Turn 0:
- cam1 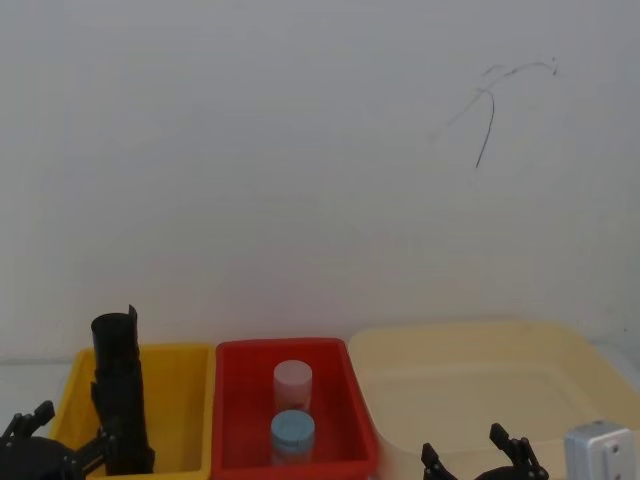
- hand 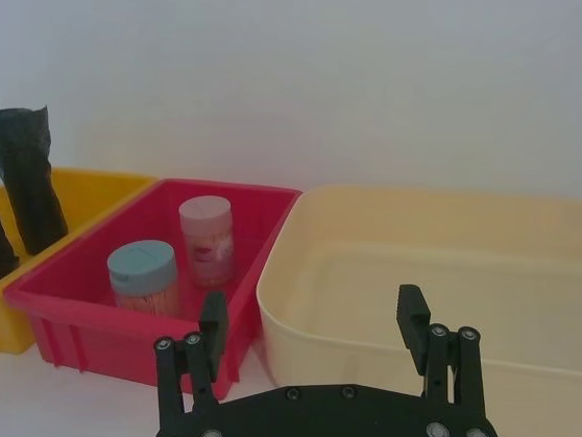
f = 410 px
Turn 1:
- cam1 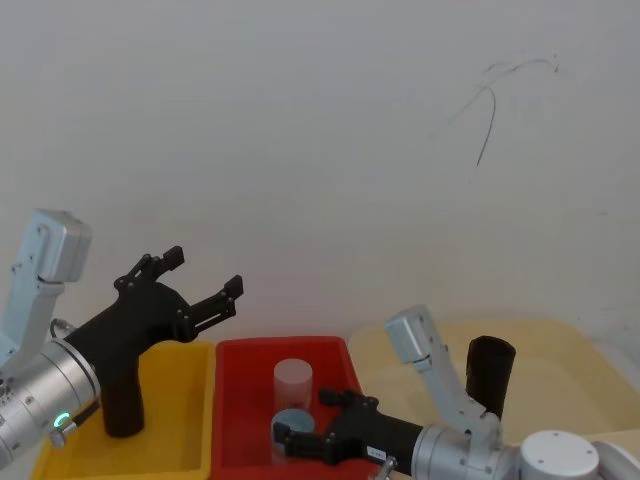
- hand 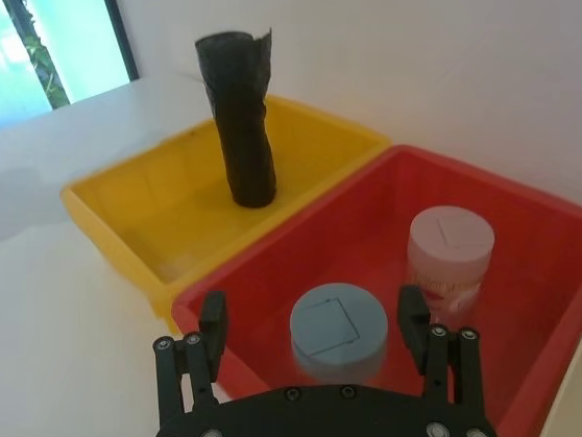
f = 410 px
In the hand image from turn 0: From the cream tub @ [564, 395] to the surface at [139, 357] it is 27.1 centimeters.
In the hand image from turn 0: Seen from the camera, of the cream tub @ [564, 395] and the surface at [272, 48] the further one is the surface at [272, 48].
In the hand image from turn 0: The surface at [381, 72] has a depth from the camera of 44.6 centimeters.
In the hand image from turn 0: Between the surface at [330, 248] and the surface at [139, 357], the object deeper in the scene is the surface at [330, 248].
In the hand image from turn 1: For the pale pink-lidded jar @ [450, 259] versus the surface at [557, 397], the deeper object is the pale pink-lidded jar @ [450, 259].
